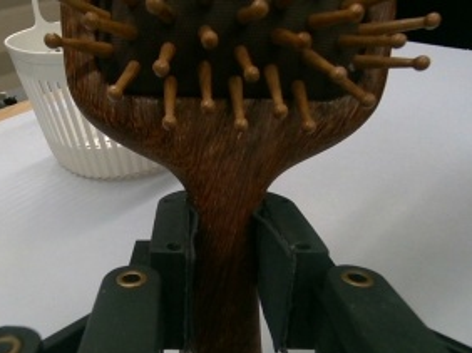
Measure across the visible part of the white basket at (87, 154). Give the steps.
Physical size ≈ 13.3 cm
Edge pixels: (17, 32), (119, 178)
Apparent size = √((119 − 17)² + (178 − 32)²) = 178 px
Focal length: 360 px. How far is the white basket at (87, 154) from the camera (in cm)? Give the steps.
Distance = focal length × physical size / apparent size = 360 × 13.3 / 178 = 26.9 cm
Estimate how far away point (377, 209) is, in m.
0.232
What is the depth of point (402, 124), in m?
0.312
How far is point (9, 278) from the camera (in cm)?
21.6
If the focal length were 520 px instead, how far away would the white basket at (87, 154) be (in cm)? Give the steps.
Distance = focal length × physical size / apparent size = 520 × 13.3 / 178 = 38.9 cm
